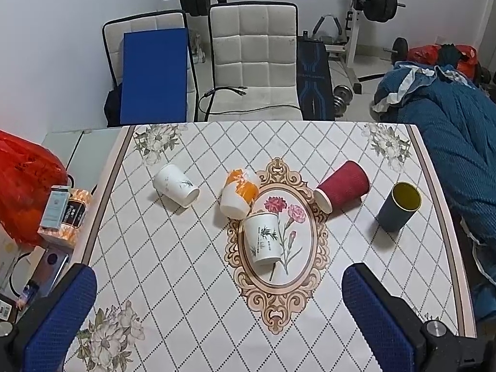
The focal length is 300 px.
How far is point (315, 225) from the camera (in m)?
0.602
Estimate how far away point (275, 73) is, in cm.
133.0
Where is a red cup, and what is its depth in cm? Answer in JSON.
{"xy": [344, 184], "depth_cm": 57.7}
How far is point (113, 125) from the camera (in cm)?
132.9
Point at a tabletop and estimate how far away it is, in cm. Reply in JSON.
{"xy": [197, 343], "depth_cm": 47.7}
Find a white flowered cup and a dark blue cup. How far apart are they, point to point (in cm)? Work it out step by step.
White flowered cup: pixel (261, 239), depth ≈ 53.4 cm
Dark blue cup: pixel (400, 206), depth ≈ 49.2 cm
Gap in the image plane ≈ 27.4 cm
Depth gap = 53.4 - 49.2 = 4.2 cm
Straight-line distance = sqrt(gap in the image plane^2 + depth gap^2) = sqrt(27.4^2 + 4.2^2) = 27.7 cm
